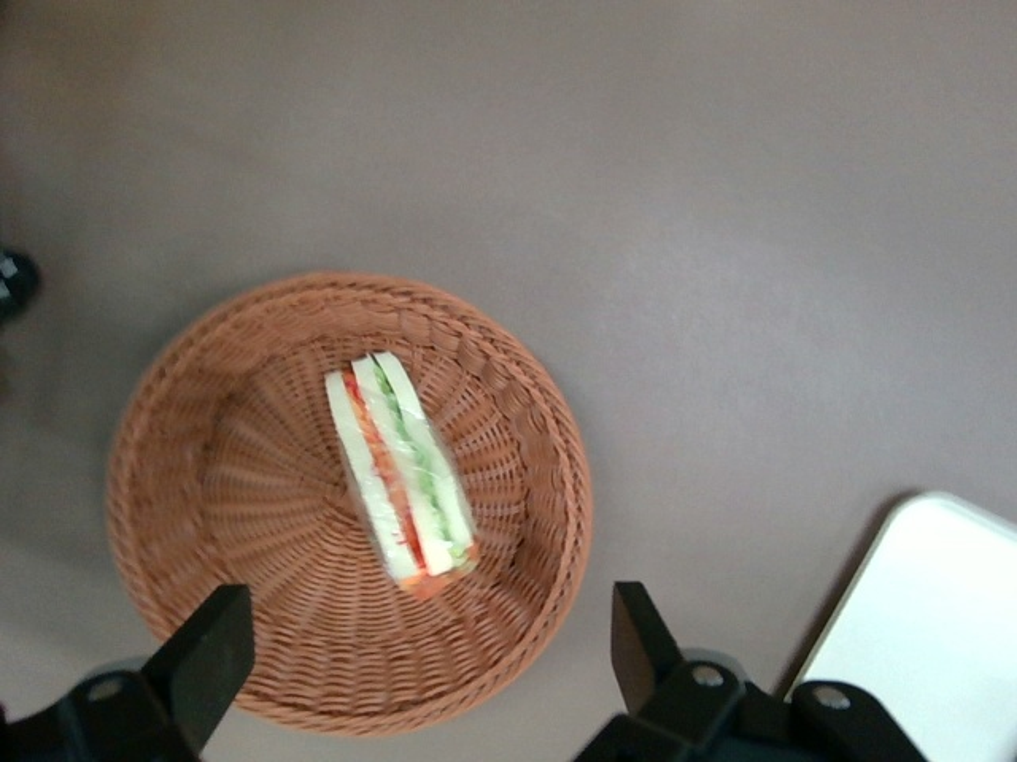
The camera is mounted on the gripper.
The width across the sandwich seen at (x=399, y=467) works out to 5.1 cm.
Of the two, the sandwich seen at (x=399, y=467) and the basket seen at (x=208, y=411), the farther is the basket.
